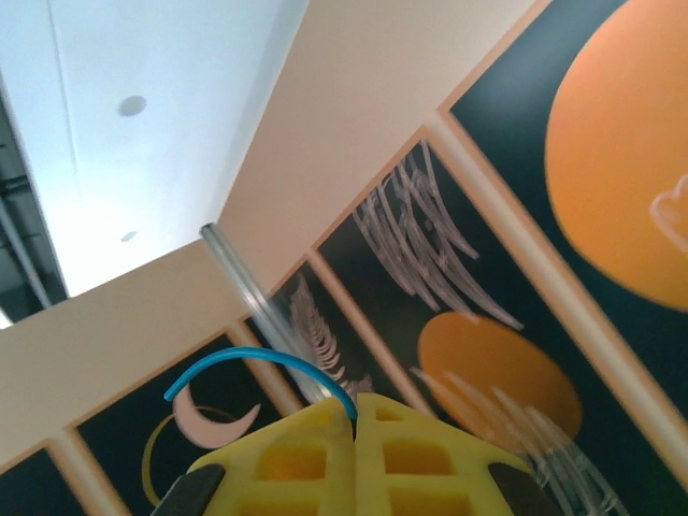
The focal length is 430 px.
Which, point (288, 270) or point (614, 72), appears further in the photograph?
point (288, 270)

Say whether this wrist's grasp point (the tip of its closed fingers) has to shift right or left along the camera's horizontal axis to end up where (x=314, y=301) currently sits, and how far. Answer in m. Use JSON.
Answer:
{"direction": "left", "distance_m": 0.057}

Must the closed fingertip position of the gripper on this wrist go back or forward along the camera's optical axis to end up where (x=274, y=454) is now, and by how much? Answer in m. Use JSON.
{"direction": "back", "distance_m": 0.022}

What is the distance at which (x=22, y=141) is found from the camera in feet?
5.975

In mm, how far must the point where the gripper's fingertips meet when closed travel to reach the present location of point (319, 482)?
33

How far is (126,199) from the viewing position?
2655mm

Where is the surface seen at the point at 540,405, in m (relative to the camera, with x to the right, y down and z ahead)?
(0.245, 0.178, 0.525)

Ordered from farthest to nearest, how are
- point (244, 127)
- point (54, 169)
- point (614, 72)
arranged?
point (244, 127) → point (54, 169) → point (614, 72)

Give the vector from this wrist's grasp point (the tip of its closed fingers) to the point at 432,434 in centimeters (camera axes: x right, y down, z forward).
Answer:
(1.3, -0.5, -2.2)

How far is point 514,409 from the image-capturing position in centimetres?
55.8

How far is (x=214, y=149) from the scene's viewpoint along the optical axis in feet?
9.091

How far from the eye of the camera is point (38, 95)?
5.498 ft

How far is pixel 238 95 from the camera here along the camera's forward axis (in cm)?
242.2

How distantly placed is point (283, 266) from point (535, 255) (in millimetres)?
497

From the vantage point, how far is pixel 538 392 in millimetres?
518

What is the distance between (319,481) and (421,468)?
22mm

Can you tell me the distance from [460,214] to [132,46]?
180.7 centimetres

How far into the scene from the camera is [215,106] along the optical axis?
7.869ft

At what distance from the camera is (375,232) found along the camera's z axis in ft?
1.954

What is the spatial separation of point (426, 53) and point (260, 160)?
0.367 m

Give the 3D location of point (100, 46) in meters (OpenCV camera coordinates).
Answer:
(-0.953, -0.846, 1.647)

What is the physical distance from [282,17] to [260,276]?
1.732m

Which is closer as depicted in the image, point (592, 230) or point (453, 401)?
point (592, 230)

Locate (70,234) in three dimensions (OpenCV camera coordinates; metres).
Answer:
(-1.719, -0.174, 2.648)

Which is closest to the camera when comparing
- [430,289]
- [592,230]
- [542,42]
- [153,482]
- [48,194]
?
[542,42]

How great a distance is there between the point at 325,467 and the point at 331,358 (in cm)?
80.5

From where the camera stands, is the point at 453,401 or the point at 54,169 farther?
the point at 54,169
